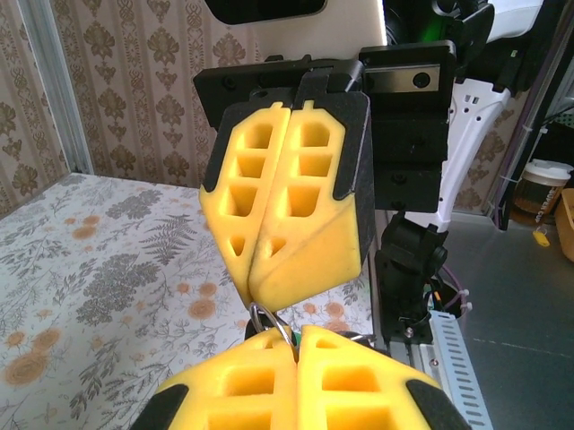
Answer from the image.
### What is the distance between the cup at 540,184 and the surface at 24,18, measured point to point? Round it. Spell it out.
one hundred eleven centimetres

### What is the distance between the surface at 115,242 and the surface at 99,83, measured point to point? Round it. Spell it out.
thirty-nine centimetres

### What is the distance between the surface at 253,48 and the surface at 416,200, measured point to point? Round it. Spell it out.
sixty-five centimetres

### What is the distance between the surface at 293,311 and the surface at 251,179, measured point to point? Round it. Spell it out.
forty-five centimetres

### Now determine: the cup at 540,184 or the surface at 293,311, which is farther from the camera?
the cup at 540,184

